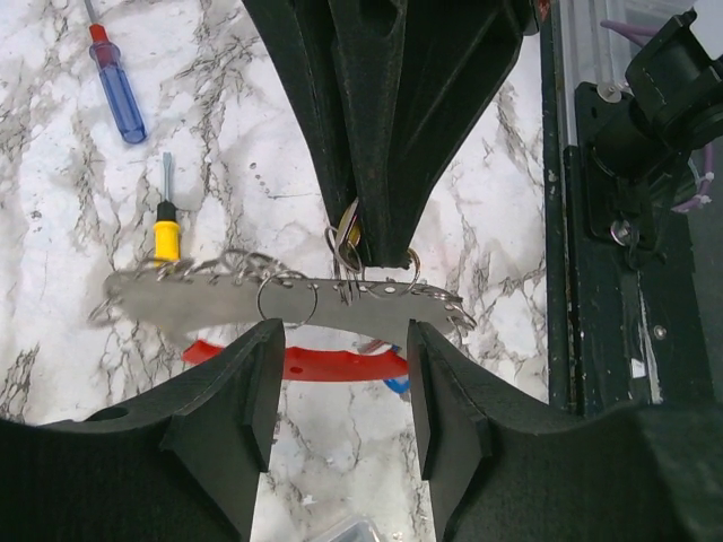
In a NumPy image array indexed as img[row, col] with row 0 at the top, is the row index of the yellow-handled screwdriver at (166, 228) smaller than that of the blue-and-red screwdriver at (106, 55)?
Options: yes | no
=> no
If the robot must leave behind whichever item appears nearer the bottom of the photo, which of the yellow-handled screwdriver at (166, 228) or the blue-and-red screwdriver at (106, 55) does it take?
Options: the yellow-handled screwdriver | the blue-and-red screwdriver
=> the blue-and-red screwdriver
If the yellow-handled screwdriver at (166, 228) were pushed to the right in the image, would it end up nearer the photo's centre?
Options: no | yes
=> yes
From the camera's view, if a tape measure were pulled out from the blue-and-red screwdriver at (106, 55) to reach the gripper, which way would it extend, left or right?
Options: right | left
=> right
